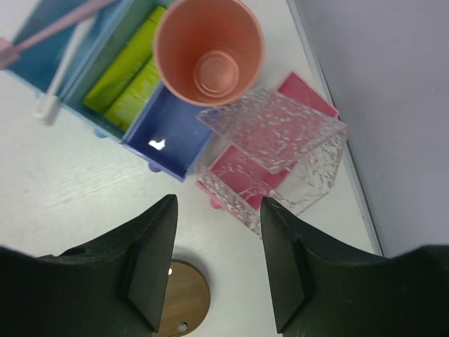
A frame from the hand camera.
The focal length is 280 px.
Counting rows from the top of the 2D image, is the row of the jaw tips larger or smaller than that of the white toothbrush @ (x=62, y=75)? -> Larger
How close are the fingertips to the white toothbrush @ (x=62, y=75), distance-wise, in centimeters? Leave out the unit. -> 24
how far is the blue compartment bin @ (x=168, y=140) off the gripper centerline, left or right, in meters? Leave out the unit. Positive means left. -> 0.07
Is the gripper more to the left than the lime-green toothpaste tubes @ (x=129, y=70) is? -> No
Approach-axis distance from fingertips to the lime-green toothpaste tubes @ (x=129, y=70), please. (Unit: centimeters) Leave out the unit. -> 22
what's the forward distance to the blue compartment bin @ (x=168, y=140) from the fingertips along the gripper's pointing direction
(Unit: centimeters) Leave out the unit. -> 18
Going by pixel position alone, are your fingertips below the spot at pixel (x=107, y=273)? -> No
